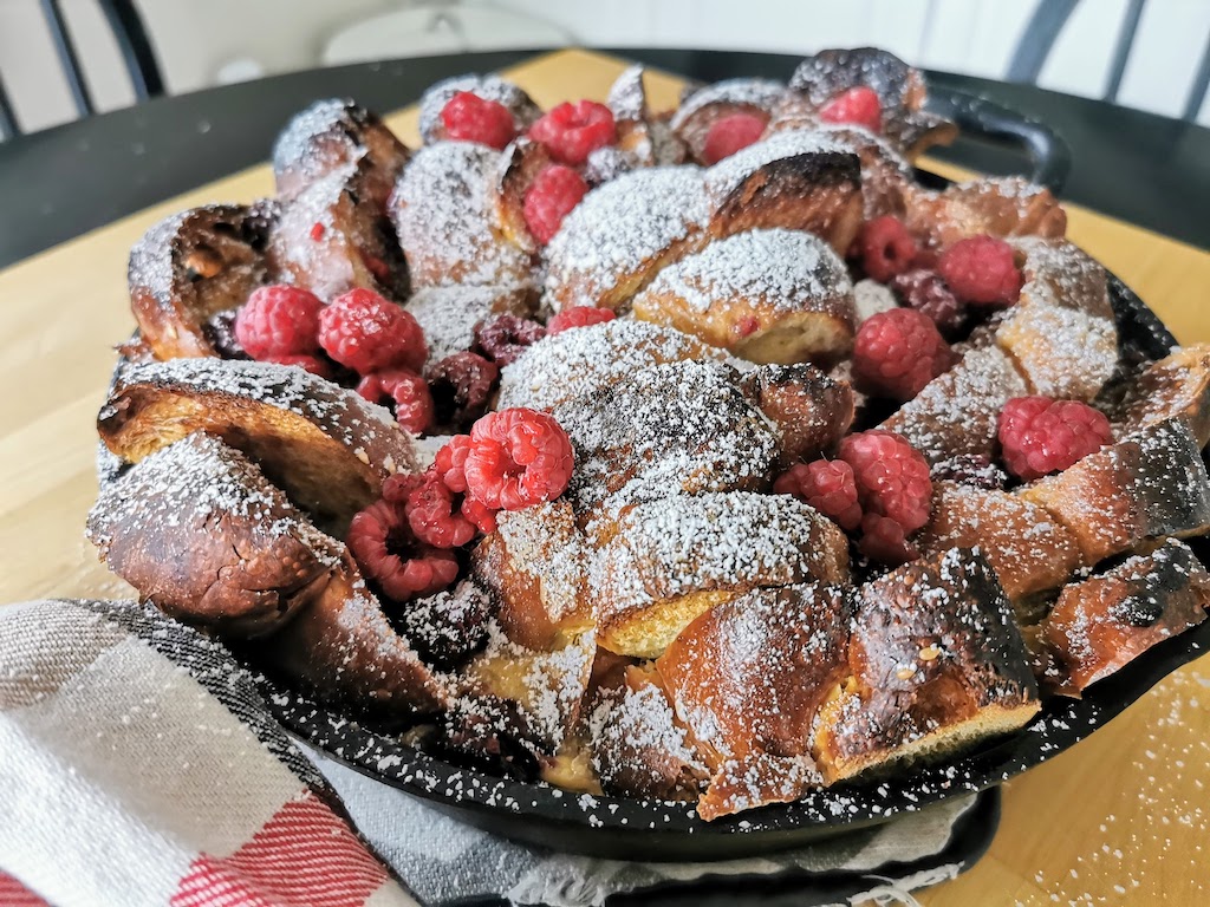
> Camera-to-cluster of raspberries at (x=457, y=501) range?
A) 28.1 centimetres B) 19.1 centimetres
A)
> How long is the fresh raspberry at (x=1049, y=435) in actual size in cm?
2.3 centimetres
